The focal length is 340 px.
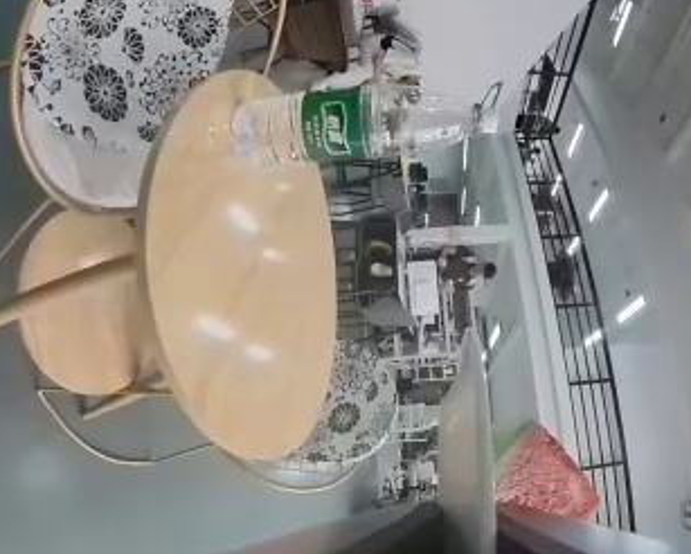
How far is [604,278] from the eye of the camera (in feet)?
14.619

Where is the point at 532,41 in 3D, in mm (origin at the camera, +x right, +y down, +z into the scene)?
(1759, -2615, 2992)

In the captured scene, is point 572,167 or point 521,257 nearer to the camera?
point 521,257

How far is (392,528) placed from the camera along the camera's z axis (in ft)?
0.253

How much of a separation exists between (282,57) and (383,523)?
5.719 feet

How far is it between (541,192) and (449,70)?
307.5 centimetres

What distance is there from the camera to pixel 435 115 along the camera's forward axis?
380 millimetres

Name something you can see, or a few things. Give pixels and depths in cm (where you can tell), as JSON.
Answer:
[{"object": "plate", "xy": [469, 438], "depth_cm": 8.4}, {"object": "wedge", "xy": [545, 469]}]

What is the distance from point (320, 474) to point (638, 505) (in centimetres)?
540.5

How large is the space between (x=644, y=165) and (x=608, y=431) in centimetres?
457.2

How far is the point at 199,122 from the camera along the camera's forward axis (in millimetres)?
361

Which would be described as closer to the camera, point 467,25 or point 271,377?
point 271,377

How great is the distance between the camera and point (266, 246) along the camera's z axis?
510 mm

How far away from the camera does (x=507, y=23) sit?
9.291 ft

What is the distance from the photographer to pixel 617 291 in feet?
13.919

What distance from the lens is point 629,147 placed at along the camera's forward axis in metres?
4.524

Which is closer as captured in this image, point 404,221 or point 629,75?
point 404,221

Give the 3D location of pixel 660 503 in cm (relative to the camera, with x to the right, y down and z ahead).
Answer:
(430.7, 319.0, 275.6)
